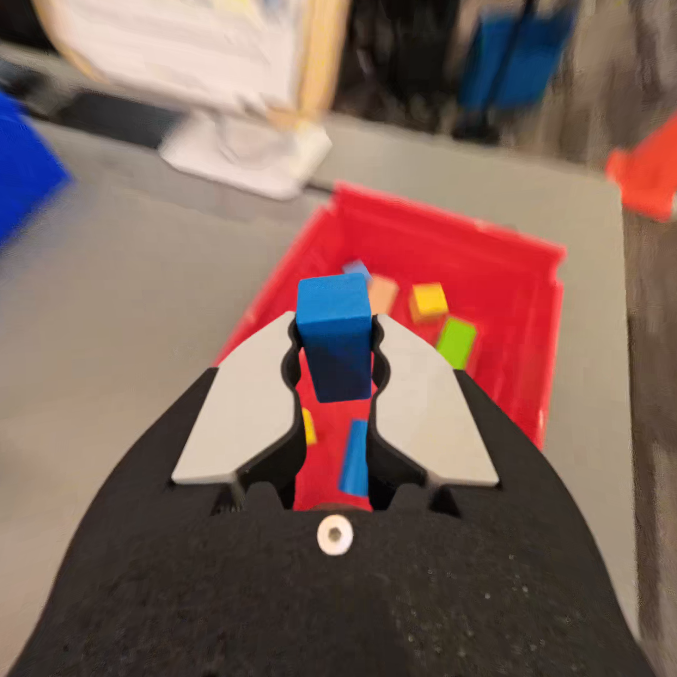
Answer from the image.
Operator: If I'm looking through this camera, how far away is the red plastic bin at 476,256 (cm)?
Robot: approx. 27.6 centimeters
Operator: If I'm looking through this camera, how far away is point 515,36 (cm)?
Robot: approx. 116.9 centimeters
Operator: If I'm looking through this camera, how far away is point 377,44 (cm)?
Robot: approx. 162.6 centimeters
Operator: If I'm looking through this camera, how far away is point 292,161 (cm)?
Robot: approx. 44.0 centimeters
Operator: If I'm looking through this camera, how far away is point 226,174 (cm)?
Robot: approx. 42.8 centimeters
